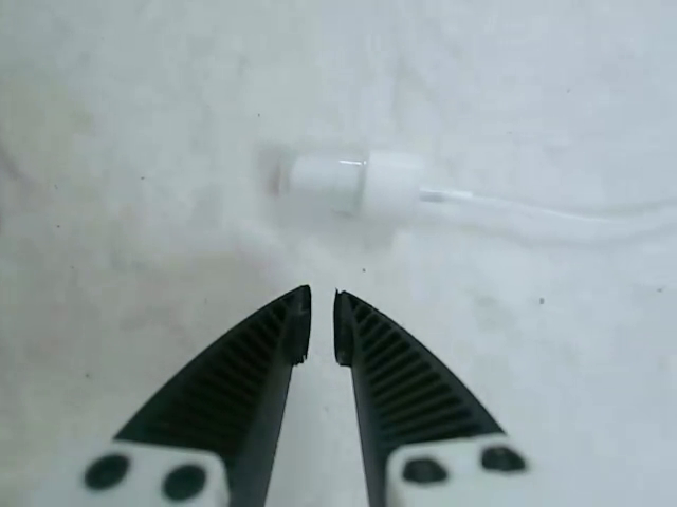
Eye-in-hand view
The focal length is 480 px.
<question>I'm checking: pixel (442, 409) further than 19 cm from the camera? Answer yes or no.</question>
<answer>no</answer>
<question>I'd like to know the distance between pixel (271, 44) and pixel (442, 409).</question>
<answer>approx 14 cm</answer>
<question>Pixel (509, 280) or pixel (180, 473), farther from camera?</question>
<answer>It would be pixel (509, 280).</answer>
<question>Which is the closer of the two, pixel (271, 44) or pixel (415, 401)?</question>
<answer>It's pixel (415, 401).</answer>
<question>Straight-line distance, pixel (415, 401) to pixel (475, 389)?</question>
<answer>The distance is about 8 cm.</answer>
